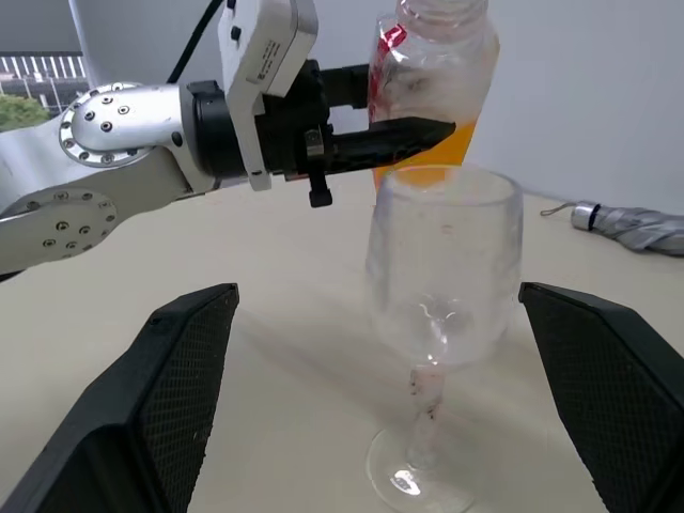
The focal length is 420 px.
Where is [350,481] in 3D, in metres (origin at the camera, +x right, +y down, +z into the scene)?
(0.009, 0.128, 0.240)

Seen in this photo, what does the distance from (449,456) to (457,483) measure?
0.057 ft

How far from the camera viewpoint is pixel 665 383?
6.1 centimetres

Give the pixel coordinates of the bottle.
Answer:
(433, 75)

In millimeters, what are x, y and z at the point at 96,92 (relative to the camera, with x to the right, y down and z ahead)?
(-122, -85, 214)

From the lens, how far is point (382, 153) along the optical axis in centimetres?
21.6

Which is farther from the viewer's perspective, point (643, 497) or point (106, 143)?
point (106, 143)

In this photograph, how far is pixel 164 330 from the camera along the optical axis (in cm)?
7.3

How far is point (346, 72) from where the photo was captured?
0.234 m

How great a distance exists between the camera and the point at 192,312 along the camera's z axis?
7.9 centimetres

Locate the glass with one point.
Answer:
(444, 268)

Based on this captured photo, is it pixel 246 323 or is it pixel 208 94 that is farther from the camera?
pixel 246 323

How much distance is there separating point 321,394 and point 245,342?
0.295 feet

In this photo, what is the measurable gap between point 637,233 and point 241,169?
1.558 feet

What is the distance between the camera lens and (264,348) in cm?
34.8

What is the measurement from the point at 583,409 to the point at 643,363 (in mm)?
19

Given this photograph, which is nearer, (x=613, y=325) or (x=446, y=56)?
(x=613, y=325)

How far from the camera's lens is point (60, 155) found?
0.201 meters

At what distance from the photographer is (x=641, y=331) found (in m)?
0.071
